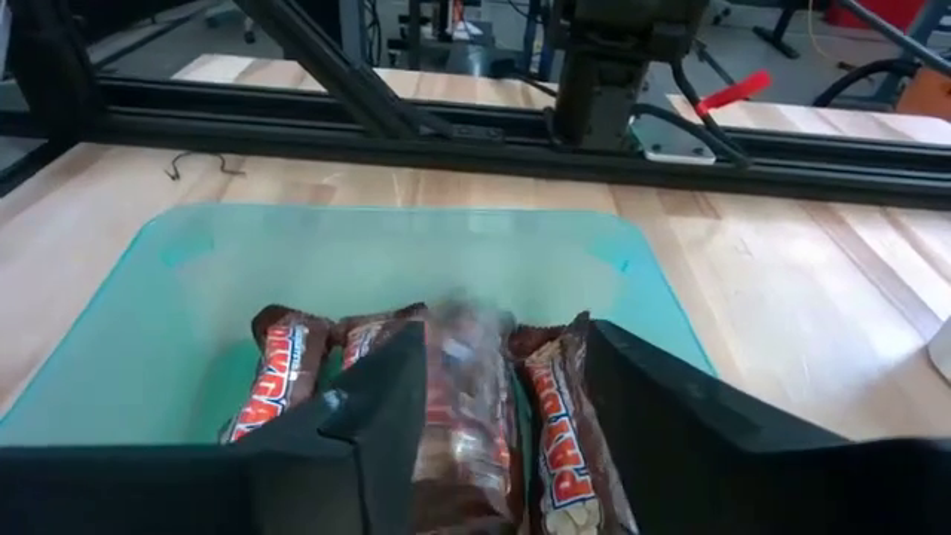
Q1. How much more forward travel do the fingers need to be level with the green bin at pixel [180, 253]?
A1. I'd say 0.072 m.

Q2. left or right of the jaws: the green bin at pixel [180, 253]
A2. left

